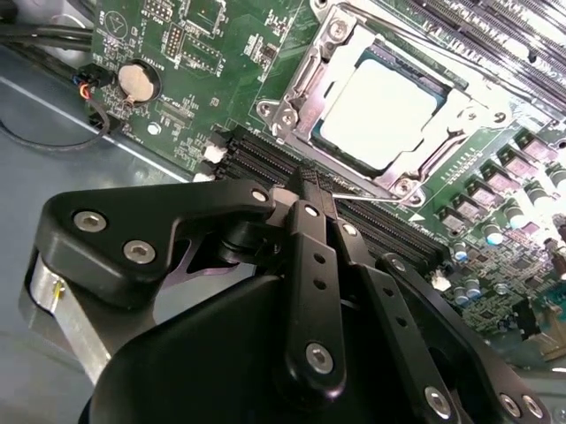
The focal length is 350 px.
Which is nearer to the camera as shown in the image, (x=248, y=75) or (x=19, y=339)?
(x=19, y=339)

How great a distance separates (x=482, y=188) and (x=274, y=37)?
0.12 metres

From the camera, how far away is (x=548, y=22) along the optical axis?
131mm

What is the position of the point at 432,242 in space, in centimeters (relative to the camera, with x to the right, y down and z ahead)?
(8.8, 1.9, 20.3)

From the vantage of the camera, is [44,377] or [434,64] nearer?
[44,377]

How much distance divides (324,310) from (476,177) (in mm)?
140

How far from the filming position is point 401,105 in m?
0.16

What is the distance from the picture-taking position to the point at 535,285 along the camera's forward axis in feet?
0.67

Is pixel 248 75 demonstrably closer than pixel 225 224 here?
No

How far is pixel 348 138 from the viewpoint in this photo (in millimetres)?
171

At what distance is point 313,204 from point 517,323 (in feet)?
0.56

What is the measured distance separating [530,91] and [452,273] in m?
0.10

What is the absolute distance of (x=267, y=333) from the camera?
72 millimetres

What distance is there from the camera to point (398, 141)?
0.17 metres

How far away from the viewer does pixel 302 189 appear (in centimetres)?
14.1

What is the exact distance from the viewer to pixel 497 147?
0.16m

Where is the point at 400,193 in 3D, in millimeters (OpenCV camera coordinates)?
(62, -9, 184)

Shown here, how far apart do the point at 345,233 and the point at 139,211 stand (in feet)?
0.23

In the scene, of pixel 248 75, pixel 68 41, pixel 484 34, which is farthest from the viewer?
pixel 68 41

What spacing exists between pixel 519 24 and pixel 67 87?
24.0 centimetres

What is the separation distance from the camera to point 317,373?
0.06 meters

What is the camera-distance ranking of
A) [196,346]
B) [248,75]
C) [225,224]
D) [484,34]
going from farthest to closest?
[248,75]
[484,34]
[225,224]
[196,346]

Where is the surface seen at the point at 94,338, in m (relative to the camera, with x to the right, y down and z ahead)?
(-0.035, 0.024, 0.065)
